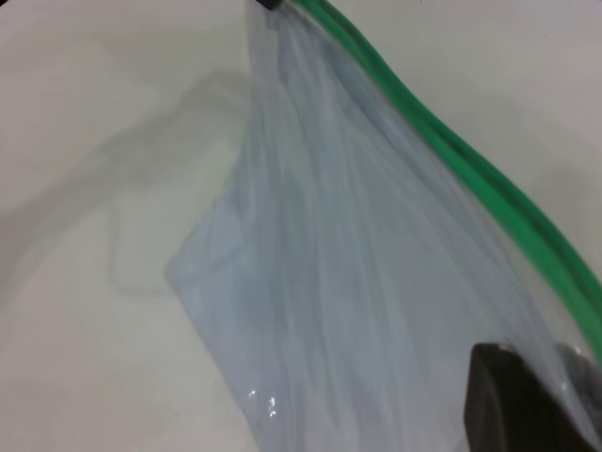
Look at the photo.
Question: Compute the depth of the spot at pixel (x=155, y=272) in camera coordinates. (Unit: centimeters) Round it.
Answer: 39 cm.

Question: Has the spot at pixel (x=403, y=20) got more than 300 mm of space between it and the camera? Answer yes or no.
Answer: Yes.

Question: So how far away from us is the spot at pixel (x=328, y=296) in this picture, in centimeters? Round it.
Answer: 33 cm.

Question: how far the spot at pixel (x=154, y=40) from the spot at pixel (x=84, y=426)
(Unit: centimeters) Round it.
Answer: 33 cm.

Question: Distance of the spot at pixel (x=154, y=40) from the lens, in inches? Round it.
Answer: 20 in.

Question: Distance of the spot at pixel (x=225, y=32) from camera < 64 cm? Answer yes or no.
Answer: Yes.

